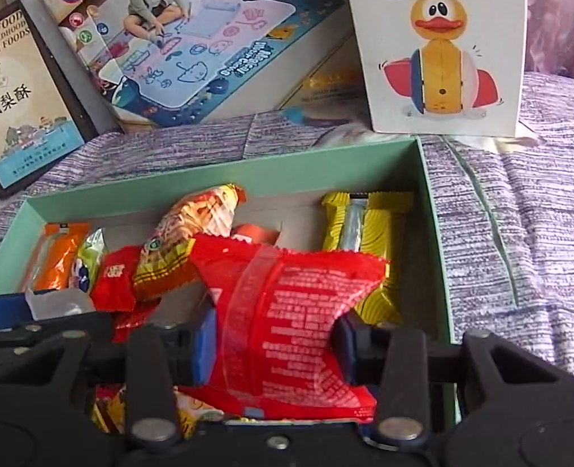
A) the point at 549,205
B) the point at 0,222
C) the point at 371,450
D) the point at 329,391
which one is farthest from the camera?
the point at 0,222

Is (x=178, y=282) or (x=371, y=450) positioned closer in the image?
(x=371, y=450)

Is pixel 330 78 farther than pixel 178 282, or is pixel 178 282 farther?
pixel 330 78

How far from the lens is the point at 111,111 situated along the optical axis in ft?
1.532

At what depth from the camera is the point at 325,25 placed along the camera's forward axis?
361mm

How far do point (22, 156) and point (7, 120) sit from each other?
0.055 metres

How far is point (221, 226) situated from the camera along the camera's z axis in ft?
1.036

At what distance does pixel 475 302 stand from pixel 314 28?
282 mm

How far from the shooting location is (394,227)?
0.285 m

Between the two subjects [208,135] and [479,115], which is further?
[208,135]

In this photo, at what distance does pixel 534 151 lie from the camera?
321 millimetres

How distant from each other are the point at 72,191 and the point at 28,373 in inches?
12.90

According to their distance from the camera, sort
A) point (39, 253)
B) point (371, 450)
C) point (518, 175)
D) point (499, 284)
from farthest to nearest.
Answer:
point (39, 253), point (518, 175), point (499, 284), point (371, 450)

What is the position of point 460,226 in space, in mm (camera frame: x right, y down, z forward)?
(128, -4, 292)

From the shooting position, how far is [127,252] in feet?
1.136

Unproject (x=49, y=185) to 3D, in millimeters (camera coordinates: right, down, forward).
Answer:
(-297, -56, 465)

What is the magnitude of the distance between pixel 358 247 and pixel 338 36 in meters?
0.218

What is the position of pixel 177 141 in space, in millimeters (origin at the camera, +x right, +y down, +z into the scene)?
(-122, -103, 451)

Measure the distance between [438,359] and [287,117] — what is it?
377 mm

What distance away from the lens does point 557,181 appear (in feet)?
0.961

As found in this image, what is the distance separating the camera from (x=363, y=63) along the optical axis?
1.066ft

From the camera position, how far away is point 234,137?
1.420ft

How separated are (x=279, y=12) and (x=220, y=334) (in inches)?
12.79
